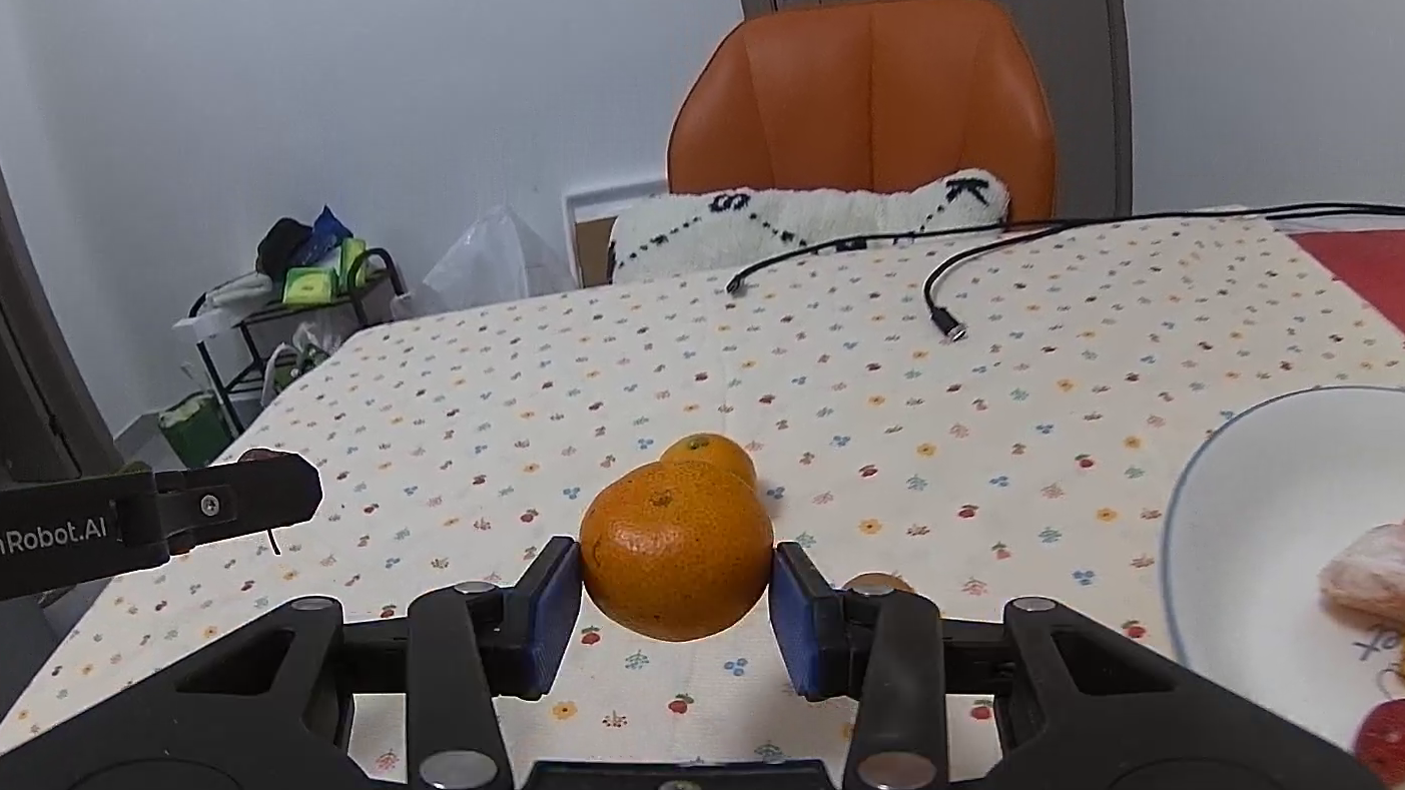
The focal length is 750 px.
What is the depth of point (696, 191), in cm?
91.4
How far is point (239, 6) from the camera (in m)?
1.58
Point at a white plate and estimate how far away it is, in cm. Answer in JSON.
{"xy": [1306, 472], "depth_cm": 19.3}
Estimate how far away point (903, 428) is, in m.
0.32
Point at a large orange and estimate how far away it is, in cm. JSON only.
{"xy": [677, 544], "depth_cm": 13.0}
